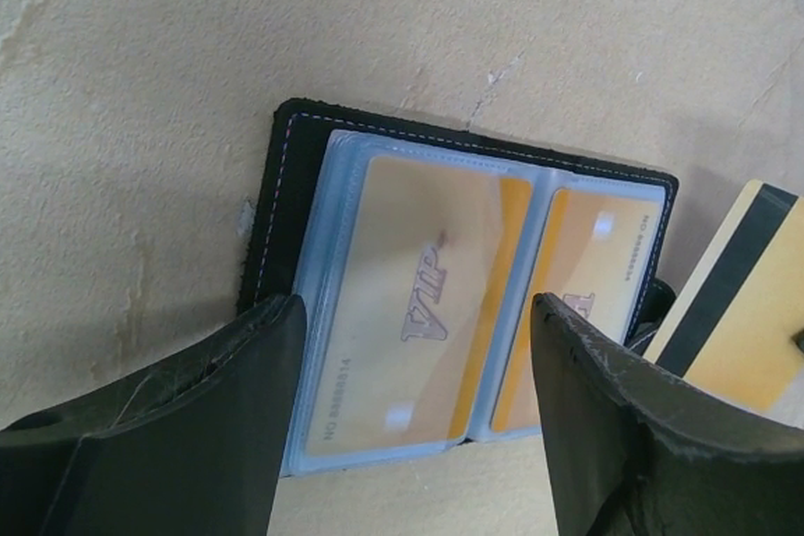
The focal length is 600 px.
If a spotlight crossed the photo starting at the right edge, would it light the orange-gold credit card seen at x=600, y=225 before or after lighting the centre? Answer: before
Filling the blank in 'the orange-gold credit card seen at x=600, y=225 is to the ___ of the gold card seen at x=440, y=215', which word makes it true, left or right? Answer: right
